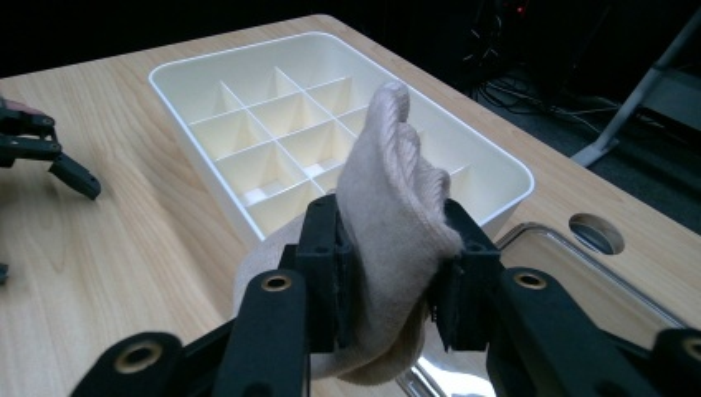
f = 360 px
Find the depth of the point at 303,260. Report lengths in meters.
Roughly 0.073 m.

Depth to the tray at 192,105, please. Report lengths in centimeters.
Approximately 35.9 cm.

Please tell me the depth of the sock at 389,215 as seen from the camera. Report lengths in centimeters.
It's about 7.8 cm away.

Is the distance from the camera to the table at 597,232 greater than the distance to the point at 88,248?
Yes.

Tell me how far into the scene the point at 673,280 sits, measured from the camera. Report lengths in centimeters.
Depth: 30.7 cm.

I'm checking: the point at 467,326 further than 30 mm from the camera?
Yes.

